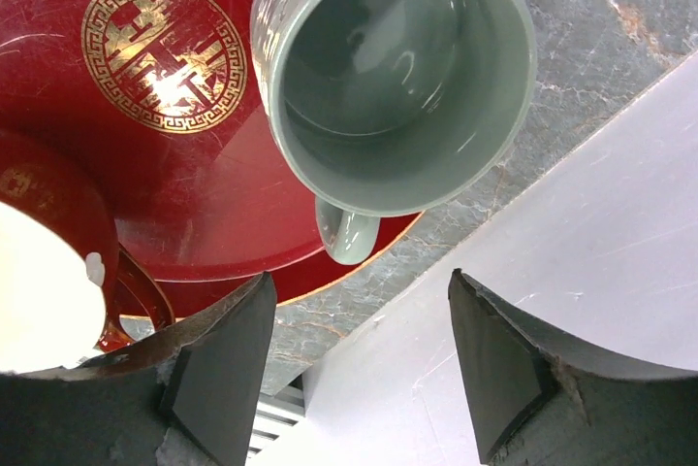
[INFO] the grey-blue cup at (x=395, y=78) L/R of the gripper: right
